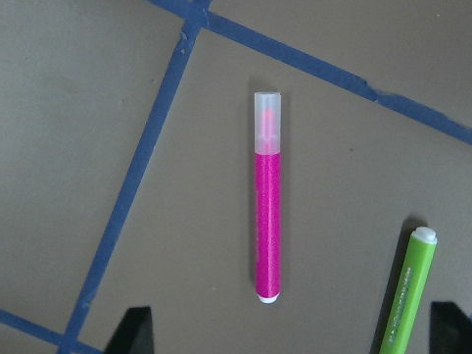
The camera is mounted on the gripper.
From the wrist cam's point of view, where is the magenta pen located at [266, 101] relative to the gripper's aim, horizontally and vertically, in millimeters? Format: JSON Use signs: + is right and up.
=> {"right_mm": -5, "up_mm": 74}
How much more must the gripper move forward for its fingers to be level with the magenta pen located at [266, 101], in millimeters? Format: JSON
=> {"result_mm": 112}
